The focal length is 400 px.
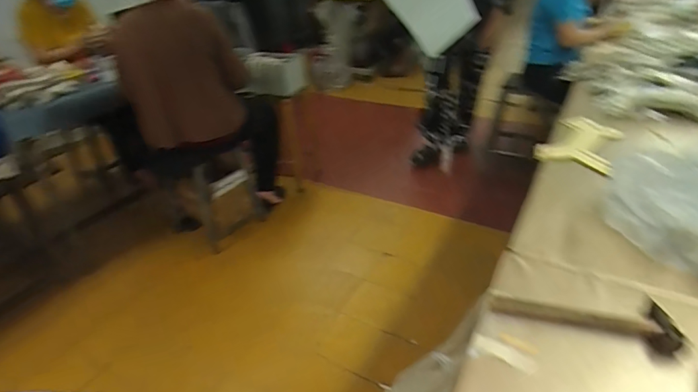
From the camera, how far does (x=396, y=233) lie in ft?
6.41

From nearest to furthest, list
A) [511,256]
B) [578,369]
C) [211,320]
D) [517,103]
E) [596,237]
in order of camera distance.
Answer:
[578,369] → [511,256] → [596,237] → [211,320] → [517,103]

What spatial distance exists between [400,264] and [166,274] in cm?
102.5

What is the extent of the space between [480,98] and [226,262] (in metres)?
1.72

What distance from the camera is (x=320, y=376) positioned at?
133.5 centimetres

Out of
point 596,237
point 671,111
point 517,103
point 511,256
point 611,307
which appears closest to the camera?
point 611,307

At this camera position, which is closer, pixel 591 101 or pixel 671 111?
pixel 671 111

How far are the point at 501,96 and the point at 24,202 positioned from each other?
2.55 m

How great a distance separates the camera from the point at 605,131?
1103 mm

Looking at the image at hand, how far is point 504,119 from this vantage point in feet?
8.54

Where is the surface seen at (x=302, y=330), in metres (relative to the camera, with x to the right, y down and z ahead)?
(-0.170, 0.492, 1.466)

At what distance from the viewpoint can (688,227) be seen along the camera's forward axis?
2.071 ft

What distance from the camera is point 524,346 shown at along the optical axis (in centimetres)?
56.7

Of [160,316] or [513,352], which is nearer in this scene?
[513,352]

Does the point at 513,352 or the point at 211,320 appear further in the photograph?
the point at 211,320

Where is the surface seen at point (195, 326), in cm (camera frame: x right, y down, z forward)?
(-57.8, 49.3, 152.1)

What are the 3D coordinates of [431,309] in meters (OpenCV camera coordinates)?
(0.332, 0.459, 1.623)

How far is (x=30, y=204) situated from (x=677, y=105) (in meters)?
2.65

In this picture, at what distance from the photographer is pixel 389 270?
5.785 feet

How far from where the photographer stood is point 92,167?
2437 mm

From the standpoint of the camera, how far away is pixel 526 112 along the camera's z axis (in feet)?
8.56

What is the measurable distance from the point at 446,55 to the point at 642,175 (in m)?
1.57

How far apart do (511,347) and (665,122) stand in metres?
0.99
